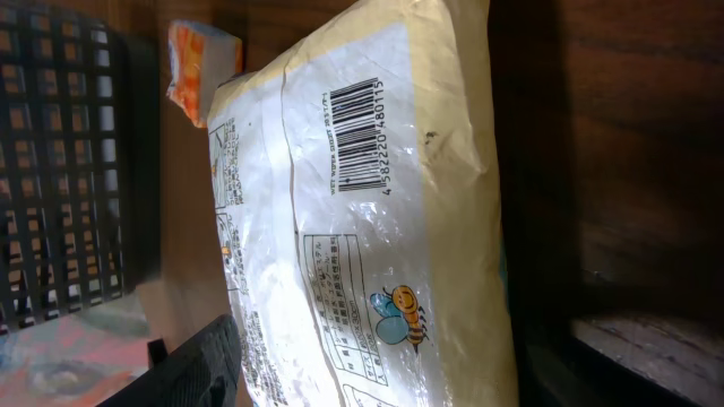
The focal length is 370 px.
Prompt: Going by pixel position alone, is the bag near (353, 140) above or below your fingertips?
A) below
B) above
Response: B)

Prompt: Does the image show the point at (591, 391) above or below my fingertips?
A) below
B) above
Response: A)

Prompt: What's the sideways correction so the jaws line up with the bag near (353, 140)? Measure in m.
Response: Left: 0.001 m.

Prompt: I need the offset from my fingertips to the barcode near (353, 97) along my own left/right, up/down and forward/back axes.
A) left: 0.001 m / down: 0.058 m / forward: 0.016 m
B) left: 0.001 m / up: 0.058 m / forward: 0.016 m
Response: B)

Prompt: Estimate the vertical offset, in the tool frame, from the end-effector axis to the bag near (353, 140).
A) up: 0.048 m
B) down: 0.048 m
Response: A)

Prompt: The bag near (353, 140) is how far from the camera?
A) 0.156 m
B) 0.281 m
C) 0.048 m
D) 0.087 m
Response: D)

